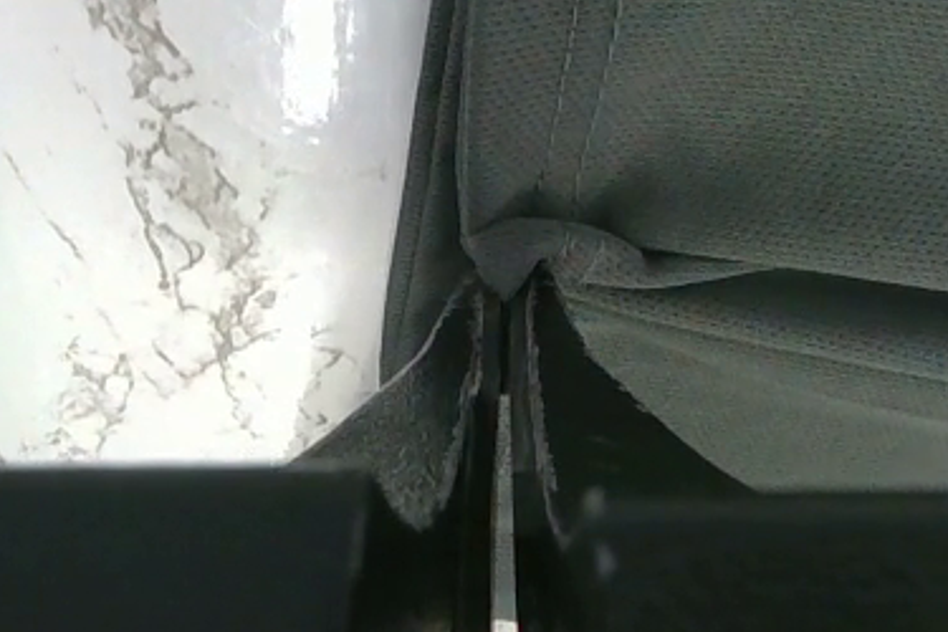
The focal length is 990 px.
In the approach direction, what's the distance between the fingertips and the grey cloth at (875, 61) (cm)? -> Around 1.5 cm to go.
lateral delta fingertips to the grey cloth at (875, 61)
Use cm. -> 5.0 cm to the right, approximately.
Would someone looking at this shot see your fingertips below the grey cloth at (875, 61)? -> Yes.
